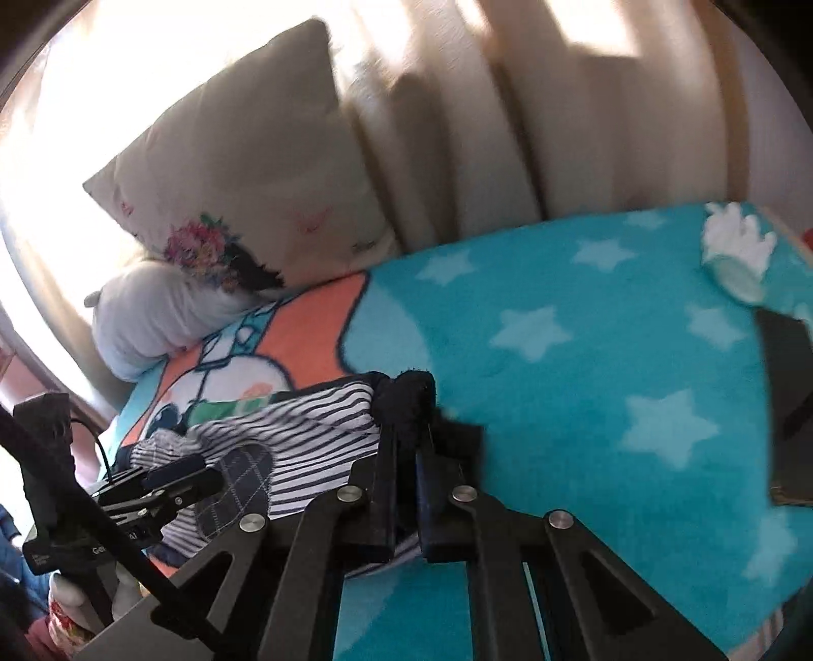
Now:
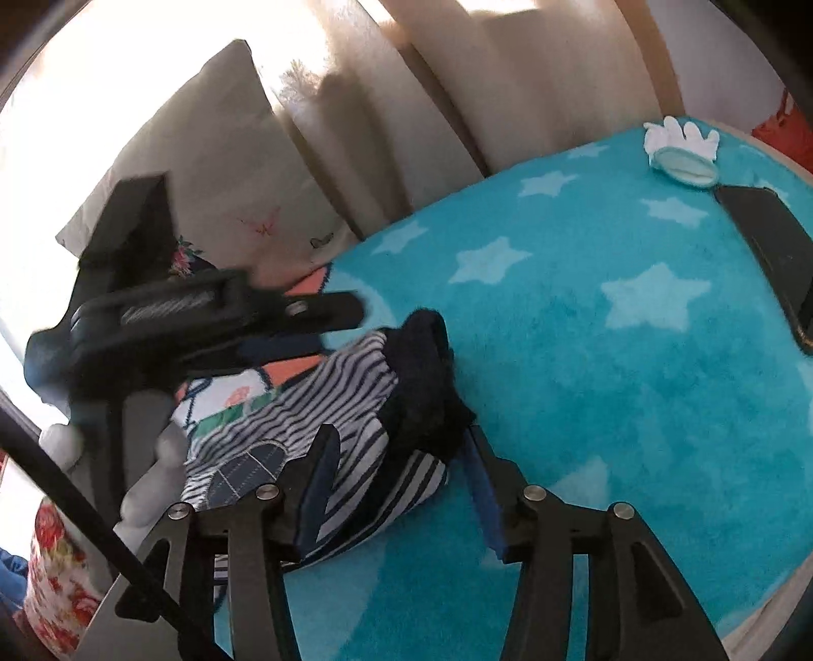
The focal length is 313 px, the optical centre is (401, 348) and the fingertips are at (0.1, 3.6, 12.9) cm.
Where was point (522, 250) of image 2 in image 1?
[564, 330]
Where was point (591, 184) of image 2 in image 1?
[645, 269]
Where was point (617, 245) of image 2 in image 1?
[652, 355]
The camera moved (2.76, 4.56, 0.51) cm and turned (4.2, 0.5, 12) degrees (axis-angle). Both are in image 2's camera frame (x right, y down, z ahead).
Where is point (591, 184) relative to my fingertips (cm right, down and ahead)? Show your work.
Same point in image 1: (645, 269)
Lens distortion: too large to triangulate
Estimated depth ≈ 20.6 cm
Right of the camera ≈ 16.5 cm
Down from the camera ≈ -14.2 cm
From the fingertips = (right, down, depth) - fingertips = (16.5, -14.2, 20.6) - (0.1, 3.6, 12.9) = (16.4, -17.8, 7.7) cm
Is that point where the fingertips would close? no
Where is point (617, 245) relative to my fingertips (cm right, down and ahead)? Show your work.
Same point in image 1: (652, 355)
Lens distortion: too large to triangulate
Estimated depth ≈ 15.2 cm
Right of the camera ≈ 13.3 cm
Down from the camera ≈ -6.4 cm
From the fingertips = (right, down, depth) - fingertips = (13.3, -6.4, 15.2) - (0.1, 3.6, 12.9) = (13.2, -10.0, 2.3) cm
Is that point where the fingertips would close? no
